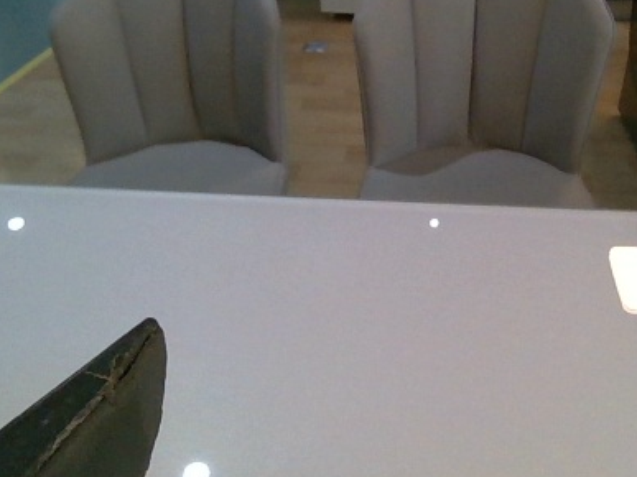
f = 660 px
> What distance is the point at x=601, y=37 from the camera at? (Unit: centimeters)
Roughly 102.1 cm.
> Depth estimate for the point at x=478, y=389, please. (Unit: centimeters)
The camera is 53.5 cm from the point at x=478, y=389.
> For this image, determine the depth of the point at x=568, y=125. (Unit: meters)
Somewhere near 1.113 m.
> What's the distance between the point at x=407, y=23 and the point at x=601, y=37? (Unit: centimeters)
The distance is about 32.5 cm.
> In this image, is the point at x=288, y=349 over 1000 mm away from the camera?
no
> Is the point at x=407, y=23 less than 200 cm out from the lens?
yes
